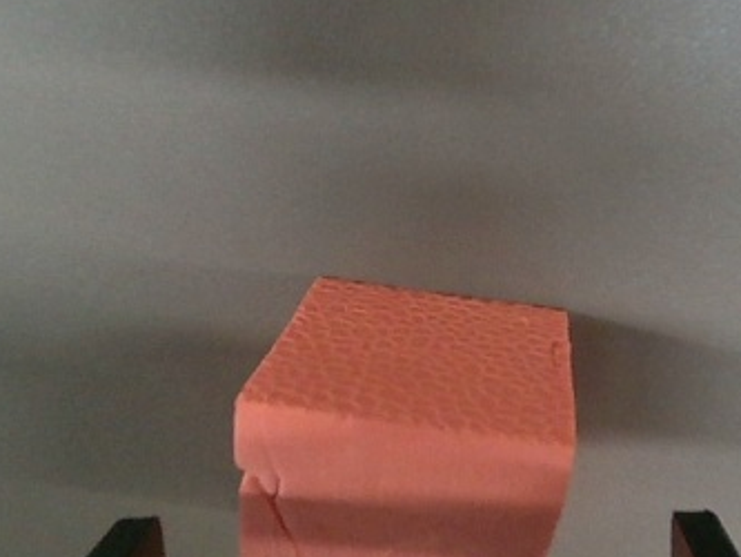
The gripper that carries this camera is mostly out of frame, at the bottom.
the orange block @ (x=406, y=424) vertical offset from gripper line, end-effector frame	3 centimeters up
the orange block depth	14 centimeters
